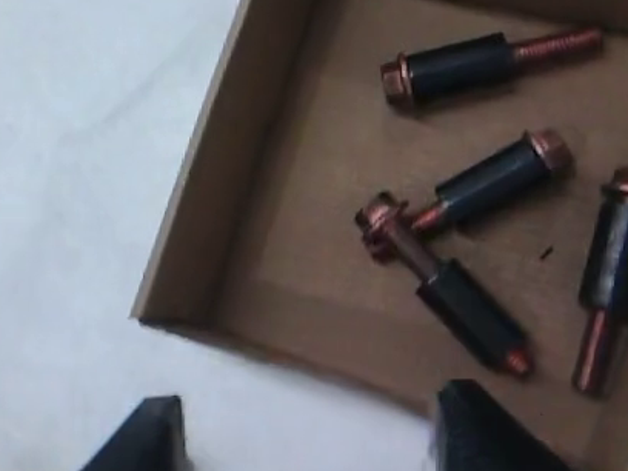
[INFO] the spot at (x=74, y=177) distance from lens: 29 cm
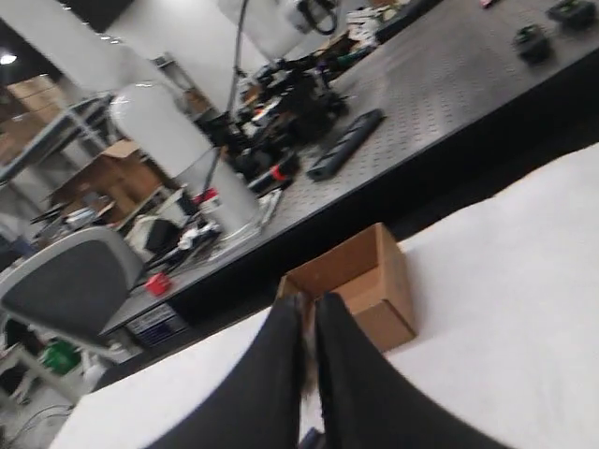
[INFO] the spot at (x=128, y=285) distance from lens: 124 cm
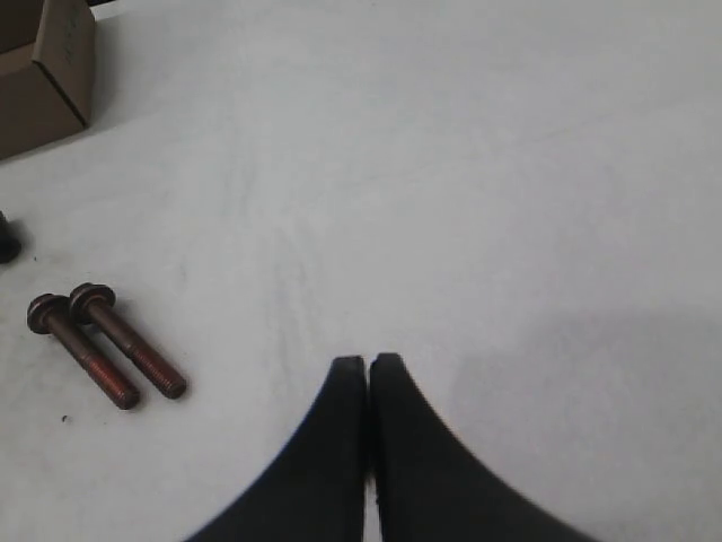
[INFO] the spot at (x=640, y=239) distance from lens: 22 cm
